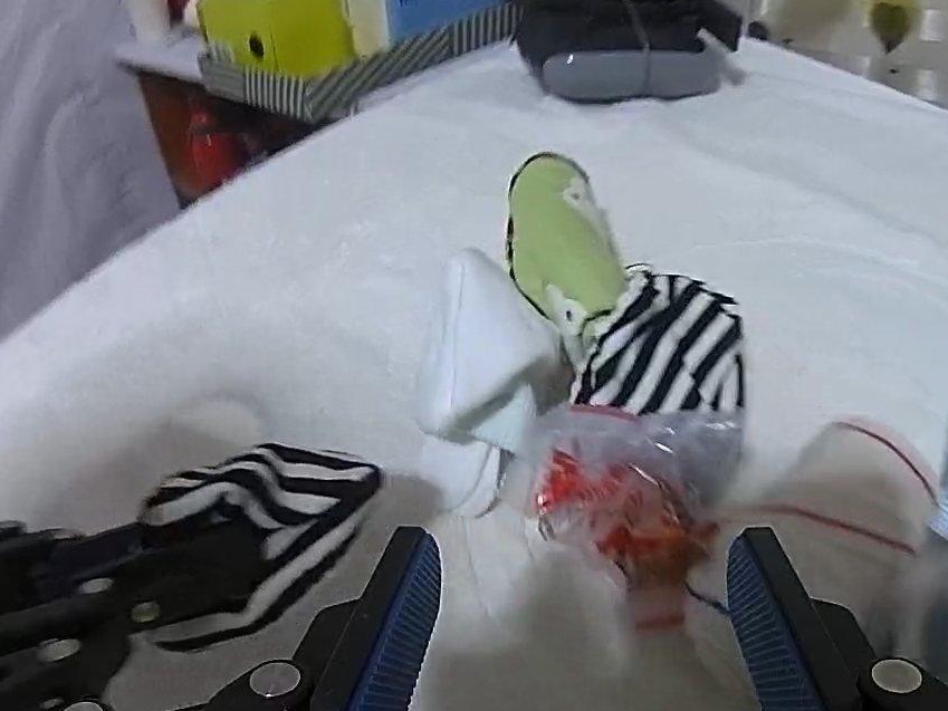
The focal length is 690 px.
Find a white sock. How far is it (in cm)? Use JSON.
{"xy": [481, 361], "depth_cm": 20.2}
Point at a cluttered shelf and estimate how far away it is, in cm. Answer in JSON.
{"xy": [347, 3], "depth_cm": 50.9}
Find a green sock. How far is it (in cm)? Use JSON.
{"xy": [559, 249], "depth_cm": 24.8}
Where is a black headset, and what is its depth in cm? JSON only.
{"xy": [626, 54], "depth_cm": 42.8}
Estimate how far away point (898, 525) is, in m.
0.163
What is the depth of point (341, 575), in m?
0.208
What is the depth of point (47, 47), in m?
0.729
